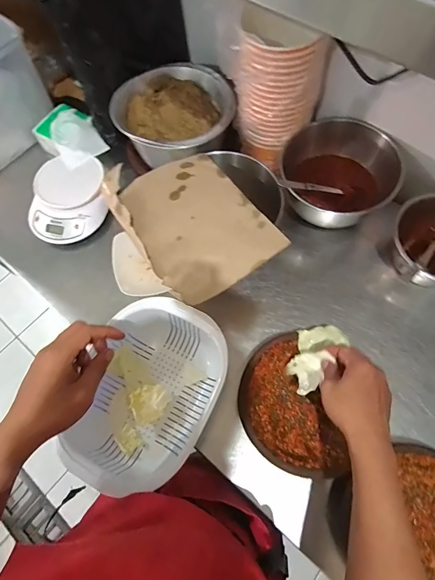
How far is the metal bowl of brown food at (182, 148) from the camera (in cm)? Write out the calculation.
Edge pixels: (114, 125), (234, 92)
True span ≈ 25.3 cm
Span in the image = √((234 - 114)² + (125 - 92)²) = 124 px
Focal length ≈ 330 px
Distance from the camera = focal length × true span / span in the image = 330 × 25.3 / 124 = 67.3 cm
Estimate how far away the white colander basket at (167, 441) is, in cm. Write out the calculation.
Edge pixels: (185, 304), (101, 493)
True span ≈ 31.0 cm
Span in the image = √((185 - 101)² + (493 - 304)²) = 207 px
Distance from the camera = focal length × true span / span in the image = 330 × 31.0 / 207 = 49.4 cm
